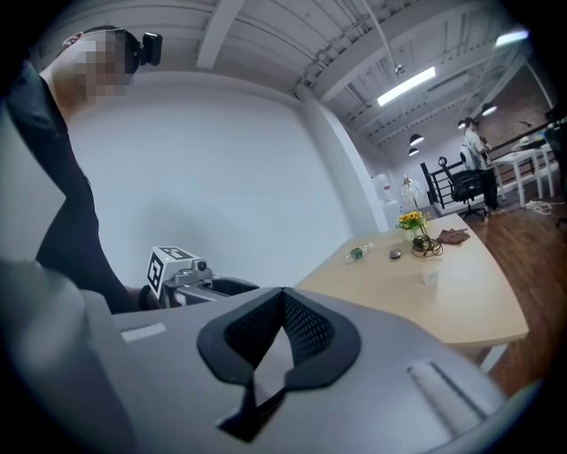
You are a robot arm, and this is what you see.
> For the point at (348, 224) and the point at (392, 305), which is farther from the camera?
I'd go with the point at (348, 224).
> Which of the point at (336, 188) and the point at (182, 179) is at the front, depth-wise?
The point at (182, 179) is nearer.
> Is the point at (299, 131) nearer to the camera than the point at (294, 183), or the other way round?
The point at (294, 183), by the look of it.
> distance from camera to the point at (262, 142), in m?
Roughly 1.038 m from the viewpoint.
